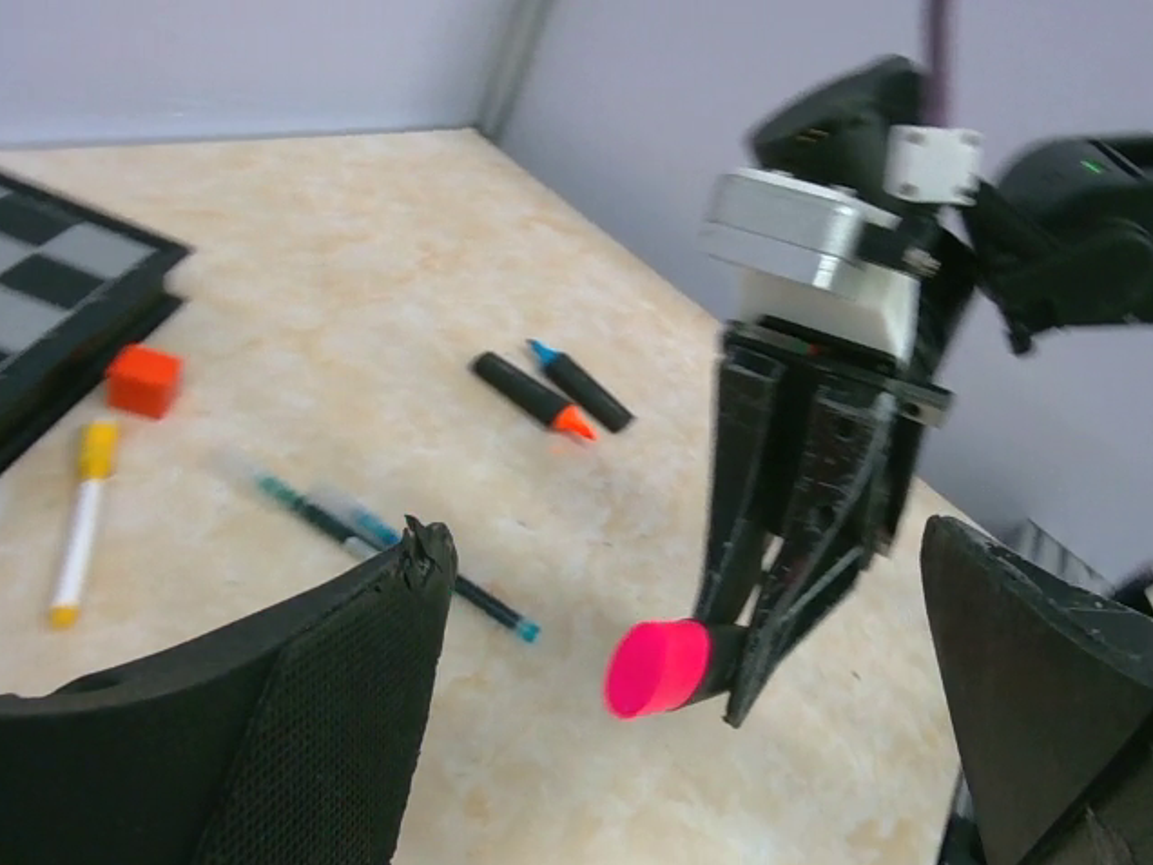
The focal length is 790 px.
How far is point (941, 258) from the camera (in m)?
0.312
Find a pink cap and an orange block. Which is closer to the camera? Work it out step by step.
Pink cap: pixel (655, 675), depth ≈ 20.0 cm
Orange block: pixel (144, 370), depth ≈ 38.8 cm
Depths: 20.0 < 38.8
Closer to the camera: pink cap
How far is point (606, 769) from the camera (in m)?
0.381
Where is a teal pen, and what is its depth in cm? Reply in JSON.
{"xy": [330, 497], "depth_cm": 41.7}
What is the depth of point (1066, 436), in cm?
74.2
